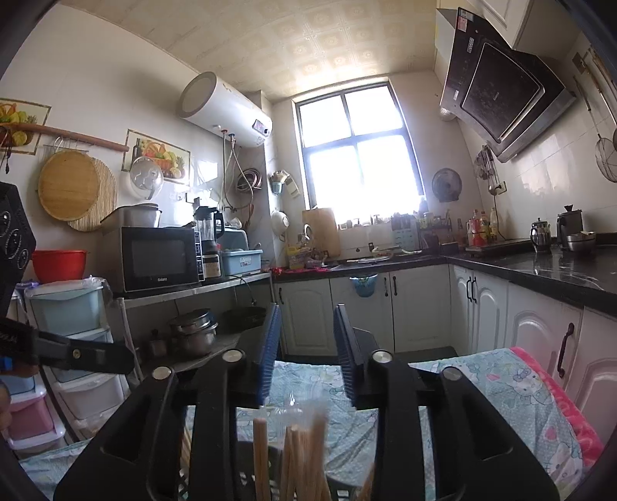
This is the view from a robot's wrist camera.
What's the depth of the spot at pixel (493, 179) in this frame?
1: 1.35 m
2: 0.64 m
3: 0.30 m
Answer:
1
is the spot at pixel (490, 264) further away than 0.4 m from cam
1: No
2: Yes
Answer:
2
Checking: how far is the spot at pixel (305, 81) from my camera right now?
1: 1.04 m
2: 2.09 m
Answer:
2
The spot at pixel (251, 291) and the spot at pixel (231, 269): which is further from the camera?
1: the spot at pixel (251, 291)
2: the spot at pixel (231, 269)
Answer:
1
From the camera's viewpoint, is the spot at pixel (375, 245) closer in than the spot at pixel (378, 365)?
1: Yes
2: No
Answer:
2
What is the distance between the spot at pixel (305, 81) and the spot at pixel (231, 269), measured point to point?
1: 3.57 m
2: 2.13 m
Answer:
2
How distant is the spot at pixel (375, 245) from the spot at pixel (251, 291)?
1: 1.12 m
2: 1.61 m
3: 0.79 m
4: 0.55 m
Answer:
1
